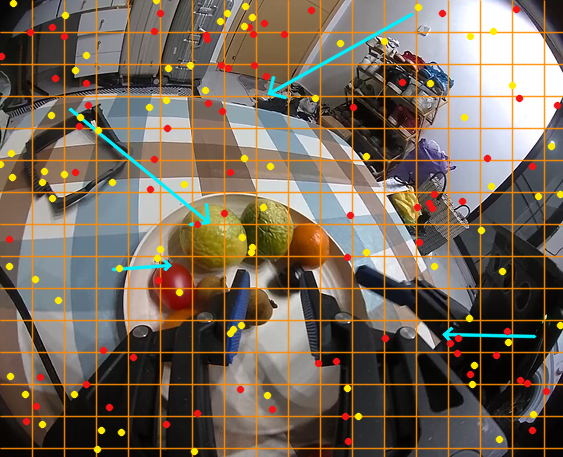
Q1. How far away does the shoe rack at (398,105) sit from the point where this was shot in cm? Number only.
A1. 116.1

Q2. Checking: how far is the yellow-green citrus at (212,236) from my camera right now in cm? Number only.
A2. 13.8

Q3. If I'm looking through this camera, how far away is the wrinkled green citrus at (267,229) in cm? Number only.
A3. 16.5

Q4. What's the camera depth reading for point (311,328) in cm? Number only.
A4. 8.3

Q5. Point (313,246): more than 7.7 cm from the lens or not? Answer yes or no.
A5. Yes

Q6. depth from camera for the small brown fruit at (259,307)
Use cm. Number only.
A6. 13.8

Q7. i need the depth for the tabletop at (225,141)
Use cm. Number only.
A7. 28.2

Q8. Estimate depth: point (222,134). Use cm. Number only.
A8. 29.0

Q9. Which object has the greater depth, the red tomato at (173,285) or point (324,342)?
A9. red tomato at (173,285)

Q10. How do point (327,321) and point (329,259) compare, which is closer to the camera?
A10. point (327,321)

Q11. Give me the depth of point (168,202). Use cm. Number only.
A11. 18.9

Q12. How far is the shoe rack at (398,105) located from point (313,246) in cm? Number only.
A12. 150.9

